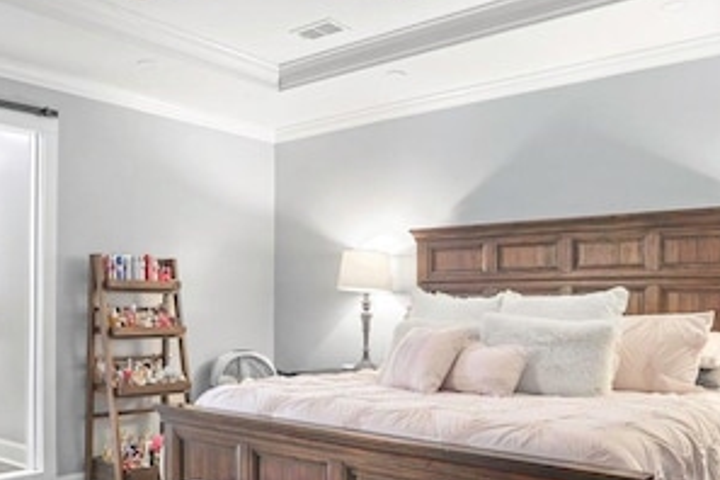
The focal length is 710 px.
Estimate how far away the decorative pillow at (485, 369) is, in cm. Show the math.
Edge pixels: (449, 368), (522, 375)
True size ≈ 32.2 cm
Size in the image = √((522 − 449)² + (375 − 368)²) = 73 px
Distance = focal length × true size / size in the image = 710 × 32.2 / 73 = 313.2 cm
